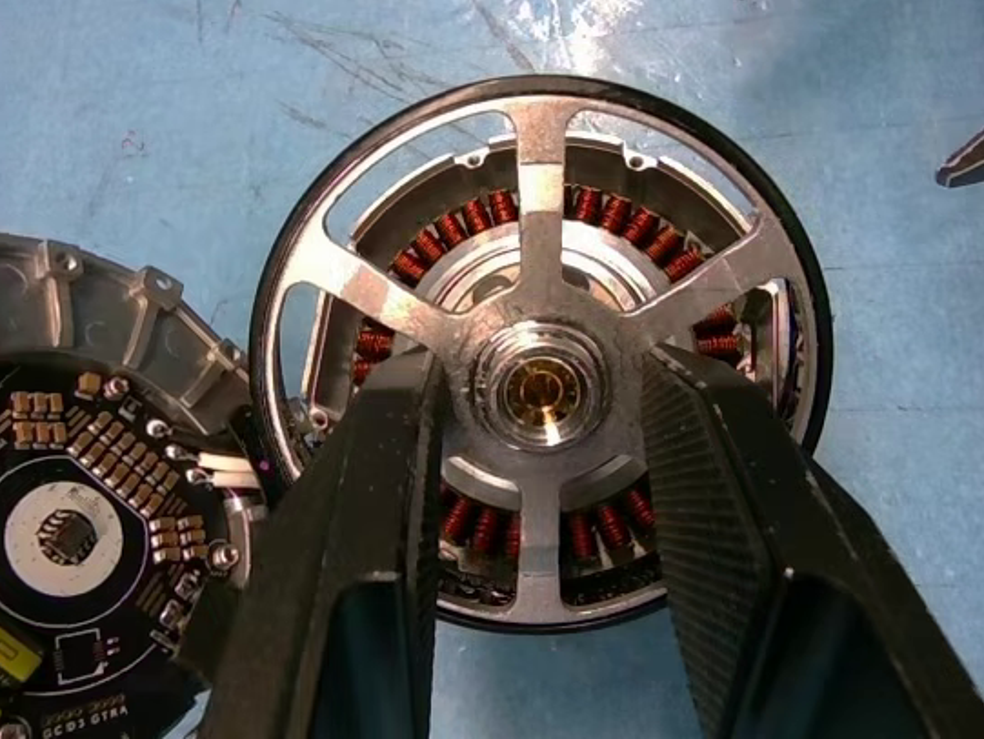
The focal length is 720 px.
width of the small hub at 541,379 - 2 centimeters
